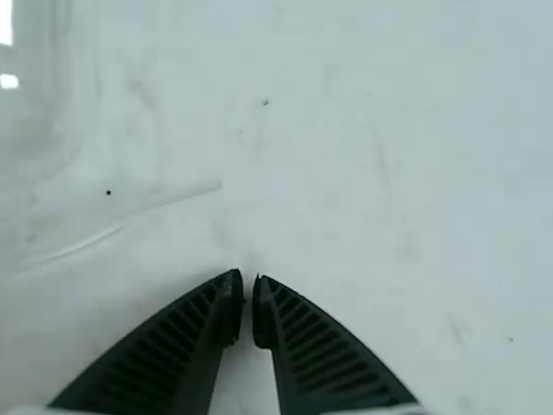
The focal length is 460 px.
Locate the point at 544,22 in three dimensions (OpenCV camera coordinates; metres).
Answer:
(0.125, -0.086, 0.221)

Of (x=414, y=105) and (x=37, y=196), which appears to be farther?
(x=414, y=105)

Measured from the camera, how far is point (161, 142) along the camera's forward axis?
154 millimetres

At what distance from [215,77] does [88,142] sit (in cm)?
4.8

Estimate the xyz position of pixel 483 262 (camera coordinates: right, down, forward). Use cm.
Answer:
(8.1, 2.2, 18.4)

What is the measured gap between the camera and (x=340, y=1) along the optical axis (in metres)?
0.181

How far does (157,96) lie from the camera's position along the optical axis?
0.511ft

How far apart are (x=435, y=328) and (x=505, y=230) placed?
0.051 m

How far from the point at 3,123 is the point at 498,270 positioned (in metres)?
0.182

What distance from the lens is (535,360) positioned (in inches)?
7.22

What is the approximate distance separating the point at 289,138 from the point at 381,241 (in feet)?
0.167

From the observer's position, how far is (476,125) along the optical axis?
0.194 meters

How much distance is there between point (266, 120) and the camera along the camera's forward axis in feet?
0.546

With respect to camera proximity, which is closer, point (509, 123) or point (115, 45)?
point (115, 45)

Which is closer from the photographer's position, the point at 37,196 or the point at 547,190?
the point at 37,196

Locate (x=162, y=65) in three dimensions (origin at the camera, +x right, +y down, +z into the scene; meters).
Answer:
(-0.038, -0.048, 0.156)

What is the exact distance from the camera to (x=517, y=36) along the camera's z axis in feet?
0.696

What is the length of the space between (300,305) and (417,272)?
7.2 centimetres

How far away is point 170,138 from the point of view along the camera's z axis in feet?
0.510

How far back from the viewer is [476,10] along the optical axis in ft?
0.673

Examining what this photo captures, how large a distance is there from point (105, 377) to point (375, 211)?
0.113 m
